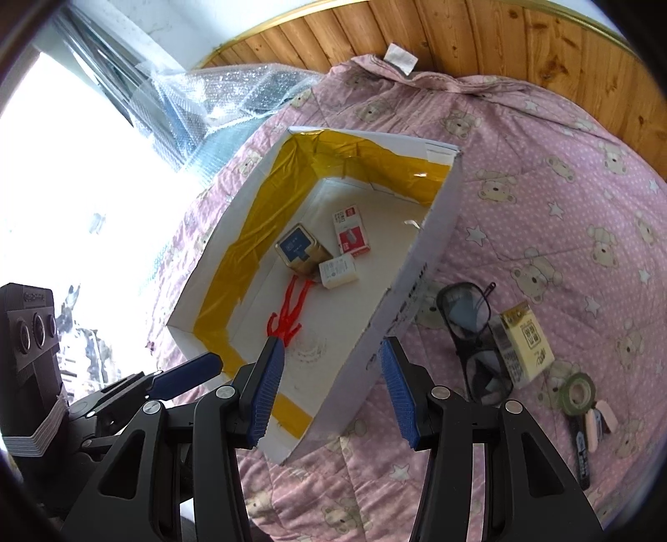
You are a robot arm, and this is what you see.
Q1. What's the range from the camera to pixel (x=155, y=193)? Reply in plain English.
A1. Pixel (x=155, y=193) lies at roughly 81.1 centimetres from the camera.

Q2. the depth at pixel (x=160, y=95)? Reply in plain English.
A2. Along the camera's viewing axis, pixel (x=160, y=95) is 63.2 centimetres out.

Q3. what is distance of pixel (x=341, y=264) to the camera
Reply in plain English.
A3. The camera is separated from pixel (x=341, y=264) by 31.2 centimetres.

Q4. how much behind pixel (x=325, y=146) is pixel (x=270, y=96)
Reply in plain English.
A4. The offset in depth of pixel (x=270, y=96) relative to pixel (x=325, y=146) is 24.1 centimetres.

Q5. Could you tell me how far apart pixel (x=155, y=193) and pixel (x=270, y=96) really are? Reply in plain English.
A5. The distance separating pixel (x=155, y=193) and pixel (x=270, y=96) is roughly 62.3 centimetres.

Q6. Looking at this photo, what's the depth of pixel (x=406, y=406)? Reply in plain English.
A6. Seen from the camera, pixel (x=406, y=406) lies at a depth of 7.7 centimetres.

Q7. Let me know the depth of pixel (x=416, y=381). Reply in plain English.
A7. Pixel (x=416, y=381) sits 8.5 centimetres from the camera.

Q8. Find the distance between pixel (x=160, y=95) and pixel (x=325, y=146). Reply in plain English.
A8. The vector from pixel (x=160, y=95) to pixel (x=325, y=146) has a length of 90.0 centimetres.

